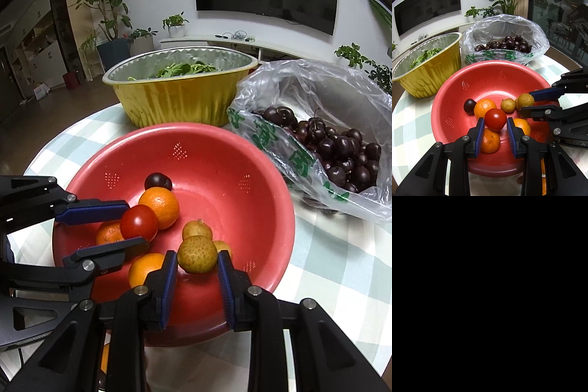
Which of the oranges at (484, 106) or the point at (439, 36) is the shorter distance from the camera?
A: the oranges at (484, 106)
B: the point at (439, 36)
A
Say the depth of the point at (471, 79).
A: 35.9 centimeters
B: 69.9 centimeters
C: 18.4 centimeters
C
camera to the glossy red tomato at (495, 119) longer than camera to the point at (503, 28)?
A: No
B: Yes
A
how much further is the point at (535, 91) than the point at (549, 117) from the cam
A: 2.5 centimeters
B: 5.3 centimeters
B
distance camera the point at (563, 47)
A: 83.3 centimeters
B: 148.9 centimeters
B
